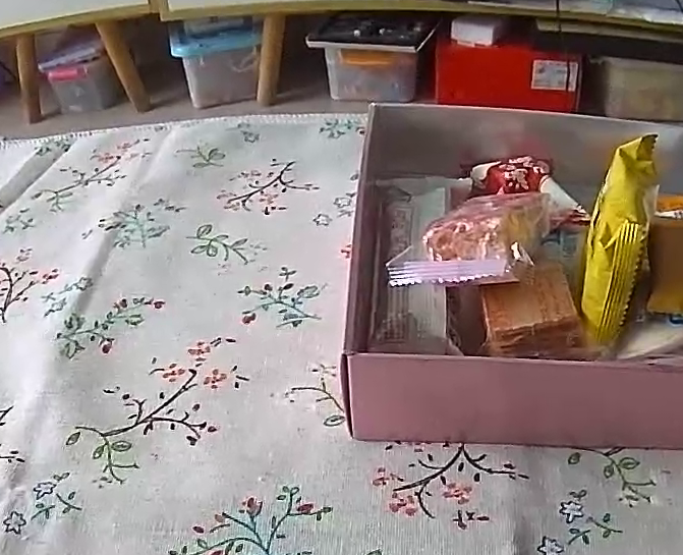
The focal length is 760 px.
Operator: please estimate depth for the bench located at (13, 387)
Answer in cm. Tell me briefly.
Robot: The camera is separated from the bench located at (13, 387) by 25.1 centimetres.
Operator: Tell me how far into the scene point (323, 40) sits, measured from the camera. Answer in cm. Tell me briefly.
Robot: The range from the camera to point (323, 40) is 90.4 centimetres.
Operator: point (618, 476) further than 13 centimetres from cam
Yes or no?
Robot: yes
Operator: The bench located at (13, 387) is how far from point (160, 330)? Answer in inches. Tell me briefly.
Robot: Taking depth into account, point (160, 330) and the bench located at (13, 387) are 2.3 inches apart.
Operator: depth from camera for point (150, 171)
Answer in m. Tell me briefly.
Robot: From where the picture was taken, point (150, 171) is about 0.352 metres away.
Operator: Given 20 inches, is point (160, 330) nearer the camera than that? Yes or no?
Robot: yes
